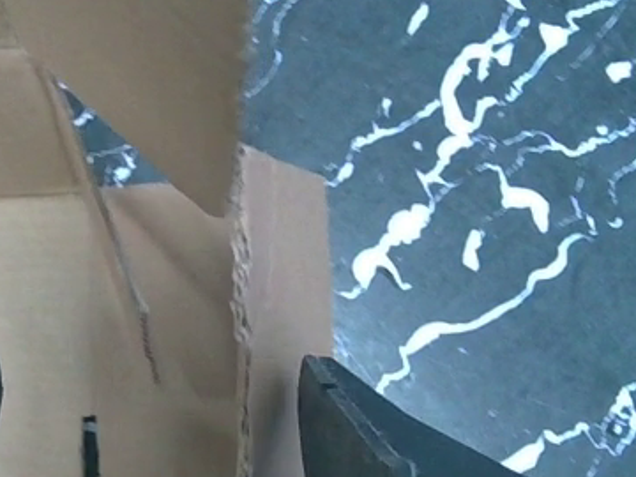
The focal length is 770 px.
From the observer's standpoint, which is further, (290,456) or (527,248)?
(527,248)

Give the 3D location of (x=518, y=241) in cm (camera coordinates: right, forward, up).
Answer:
(5.5, 23.0, -0.1)

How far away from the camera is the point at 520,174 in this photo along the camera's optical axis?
0.233 m

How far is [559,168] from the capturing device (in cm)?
23.5

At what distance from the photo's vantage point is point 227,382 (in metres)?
0.205

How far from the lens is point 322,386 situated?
0.127m

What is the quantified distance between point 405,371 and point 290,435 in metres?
0.038

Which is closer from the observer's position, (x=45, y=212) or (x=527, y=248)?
(x=45, y=212)

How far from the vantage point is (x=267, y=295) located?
21.2cm

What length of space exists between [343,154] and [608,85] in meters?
0.079

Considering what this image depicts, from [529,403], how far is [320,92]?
10.5 centimetres

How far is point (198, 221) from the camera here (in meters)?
0.211

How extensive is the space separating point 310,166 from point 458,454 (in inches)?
5.46

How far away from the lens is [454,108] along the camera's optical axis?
23.3 centimetres

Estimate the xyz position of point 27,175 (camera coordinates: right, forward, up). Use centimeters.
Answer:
(-7.8, 19.6, 1.7)

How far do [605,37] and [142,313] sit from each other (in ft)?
0.512

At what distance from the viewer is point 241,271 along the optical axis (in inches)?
8.29

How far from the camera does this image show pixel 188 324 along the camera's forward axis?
0.206 meters

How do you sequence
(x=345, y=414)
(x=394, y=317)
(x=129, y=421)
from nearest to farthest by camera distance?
(x=345, y=414)
(x=129, y=421)
(x=394, y=317)

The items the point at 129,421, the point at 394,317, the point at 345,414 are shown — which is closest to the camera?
the point at 345,414

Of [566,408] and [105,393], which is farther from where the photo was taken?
[566,408]

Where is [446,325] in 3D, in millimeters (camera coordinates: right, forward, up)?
(35, 223, -25)

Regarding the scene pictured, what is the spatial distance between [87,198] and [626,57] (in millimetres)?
161
